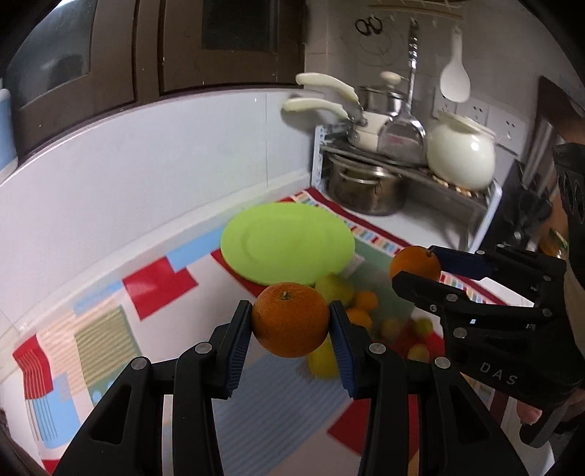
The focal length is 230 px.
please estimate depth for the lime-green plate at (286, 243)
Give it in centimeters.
Roughly 38.2cm
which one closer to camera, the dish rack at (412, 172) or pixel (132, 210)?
Pixel (132, 210)
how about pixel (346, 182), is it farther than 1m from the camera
No
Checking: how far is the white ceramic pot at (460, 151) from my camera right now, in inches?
Roughly 10.6in
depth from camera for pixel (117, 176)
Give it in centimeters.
Roughly 22.8cm
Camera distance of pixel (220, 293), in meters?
Roughly 0.298m
